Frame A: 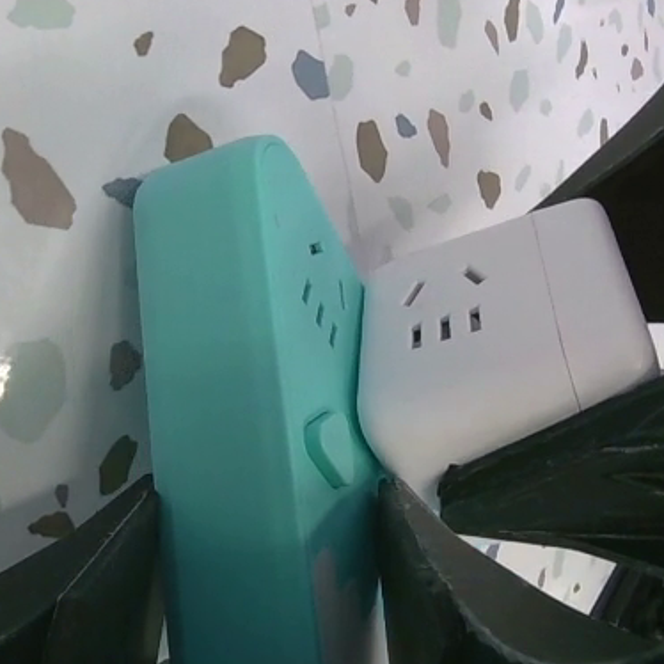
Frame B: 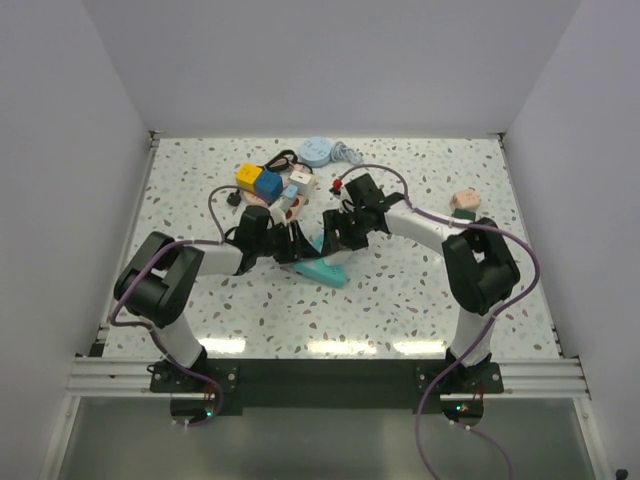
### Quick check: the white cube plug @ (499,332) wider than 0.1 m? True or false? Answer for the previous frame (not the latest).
false

